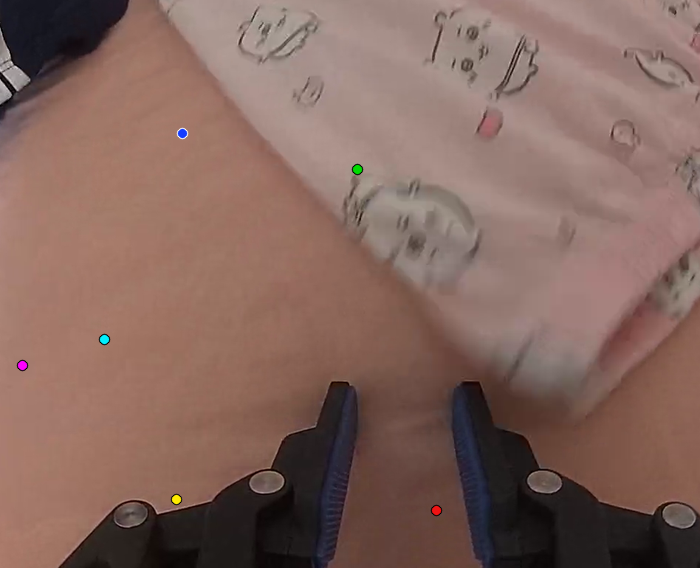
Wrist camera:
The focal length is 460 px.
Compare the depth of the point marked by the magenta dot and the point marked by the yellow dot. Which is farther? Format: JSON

{"result": "point marked by the magenta dot"}

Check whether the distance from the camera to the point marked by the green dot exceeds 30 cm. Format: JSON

{"result": false}

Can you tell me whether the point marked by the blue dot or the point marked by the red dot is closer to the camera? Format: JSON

{"result": "point marked by the red dot"}

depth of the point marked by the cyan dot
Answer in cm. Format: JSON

{"result_cm": 12.7}

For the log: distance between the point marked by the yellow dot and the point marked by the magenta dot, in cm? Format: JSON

{"result_cm": 7.9}

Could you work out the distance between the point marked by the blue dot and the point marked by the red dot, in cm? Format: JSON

{"result_cm": 14.2}

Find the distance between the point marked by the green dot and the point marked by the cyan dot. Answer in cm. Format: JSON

{"result_cm": 9.3}

